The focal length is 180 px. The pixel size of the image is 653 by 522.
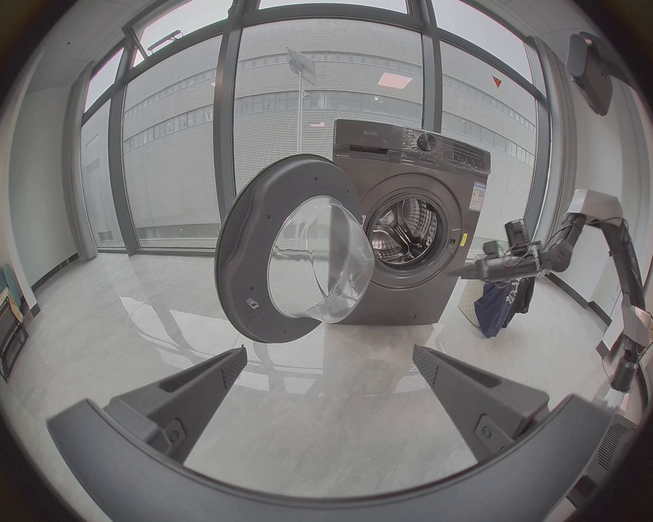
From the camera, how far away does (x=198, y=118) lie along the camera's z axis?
950 mm

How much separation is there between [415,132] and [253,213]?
54.5cm

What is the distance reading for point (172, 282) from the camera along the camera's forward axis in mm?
1031

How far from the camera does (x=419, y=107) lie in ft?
3.11

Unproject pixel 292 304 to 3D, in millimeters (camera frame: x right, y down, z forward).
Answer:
(-71, 93, 367)

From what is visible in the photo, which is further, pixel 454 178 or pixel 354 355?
pixel 354 355

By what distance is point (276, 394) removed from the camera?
1.680ft

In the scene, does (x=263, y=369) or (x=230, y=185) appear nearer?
(x=263, y=369)

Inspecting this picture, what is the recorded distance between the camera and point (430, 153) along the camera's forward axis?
1.518 feet

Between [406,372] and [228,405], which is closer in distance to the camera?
[228,405]

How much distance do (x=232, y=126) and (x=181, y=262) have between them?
3.971ft

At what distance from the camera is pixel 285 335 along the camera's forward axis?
39.6cm

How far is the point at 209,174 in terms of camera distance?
1165 mm

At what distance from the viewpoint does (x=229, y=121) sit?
3.218 feet

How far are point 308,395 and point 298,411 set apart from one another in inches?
2.75

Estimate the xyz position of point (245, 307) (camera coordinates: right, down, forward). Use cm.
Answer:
(-14.1, 8.1, 28.8)

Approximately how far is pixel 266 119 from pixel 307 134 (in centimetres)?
32.8

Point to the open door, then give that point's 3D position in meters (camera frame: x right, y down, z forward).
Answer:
[292, 251], at (-0.063, -0.018, 0.327)
